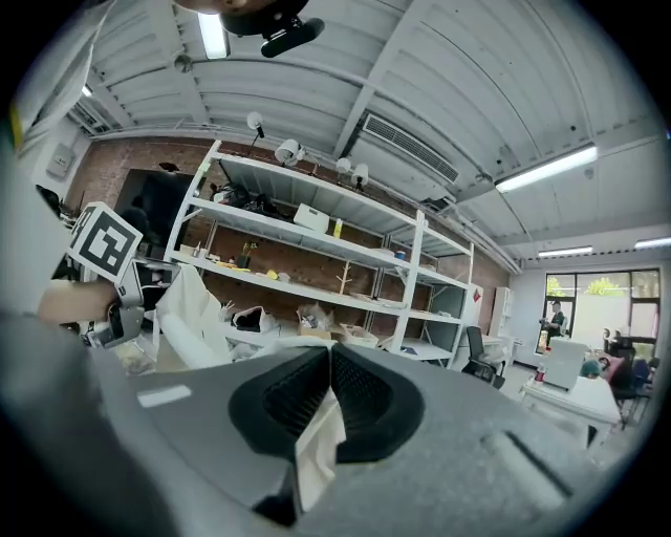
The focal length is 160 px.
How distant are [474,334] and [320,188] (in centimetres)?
231.0

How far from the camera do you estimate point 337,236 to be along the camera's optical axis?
135.2 cm

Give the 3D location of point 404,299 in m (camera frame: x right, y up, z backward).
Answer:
(0.611, -0.293, -1.292)

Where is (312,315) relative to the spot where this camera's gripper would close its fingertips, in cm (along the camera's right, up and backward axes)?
(-16.3, -34.9, -114.3)

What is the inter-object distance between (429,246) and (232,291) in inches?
92.67

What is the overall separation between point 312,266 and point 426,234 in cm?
124.7

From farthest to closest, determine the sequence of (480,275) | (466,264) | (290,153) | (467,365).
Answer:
(480,275)
(466,264)
(467,365)
(290,153)

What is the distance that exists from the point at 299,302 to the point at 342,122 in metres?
2.079

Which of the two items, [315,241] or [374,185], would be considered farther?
[374,185]

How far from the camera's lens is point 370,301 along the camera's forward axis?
1.264m

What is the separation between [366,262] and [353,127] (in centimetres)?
142.6

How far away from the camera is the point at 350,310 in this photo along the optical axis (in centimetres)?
183.3

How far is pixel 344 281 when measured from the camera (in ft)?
4.165

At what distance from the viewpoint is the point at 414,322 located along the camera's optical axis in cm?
204.6

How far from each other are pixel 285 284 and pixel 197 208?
1.027 m

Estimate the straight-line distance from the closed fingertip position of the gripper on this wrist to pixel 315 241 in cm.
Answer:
127.2

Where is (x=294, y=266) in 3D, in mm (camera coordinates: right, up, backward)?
(-428, -12, -1675)

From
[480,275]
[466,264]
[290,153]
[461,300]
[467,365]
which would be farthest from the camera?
[480,275]

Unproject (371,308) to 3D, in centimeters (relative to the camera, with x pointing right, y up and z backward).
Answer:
(29.5, -33.6, -119.0)

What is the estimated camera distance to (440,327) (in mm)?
1804

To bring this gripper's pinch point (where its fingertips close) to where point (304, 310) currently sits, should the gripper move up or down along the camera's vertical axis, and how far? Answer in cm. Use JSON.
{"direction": "down", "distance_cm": 31.9}

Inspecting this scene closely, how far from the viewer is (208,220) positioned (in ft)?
4.708

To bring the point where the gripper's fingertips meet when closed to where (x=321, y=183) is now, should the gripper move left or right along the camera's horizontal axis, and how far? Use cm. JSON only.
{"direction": "left", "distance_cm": 8.8}

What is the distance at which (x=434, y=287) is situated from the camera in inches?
81.39

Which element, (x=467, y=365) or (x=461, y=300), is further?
(x=461, y=300)

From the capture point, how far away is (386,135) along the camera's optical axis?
121.8 cm

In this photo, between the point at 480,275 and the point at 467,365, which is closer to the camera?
the point at 467,365
